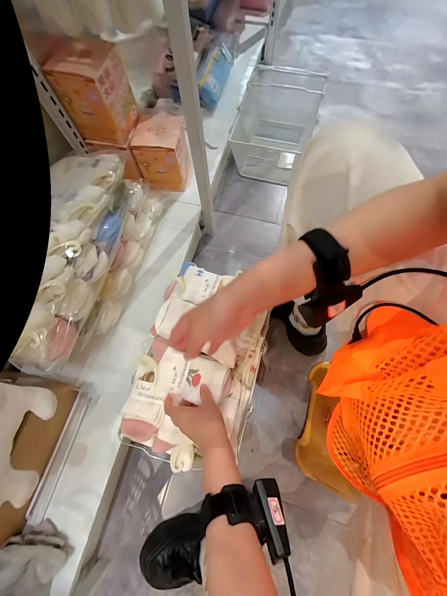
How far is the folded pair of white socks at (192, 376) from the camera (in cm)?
43.1
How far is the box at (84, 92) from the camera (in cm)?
53.2
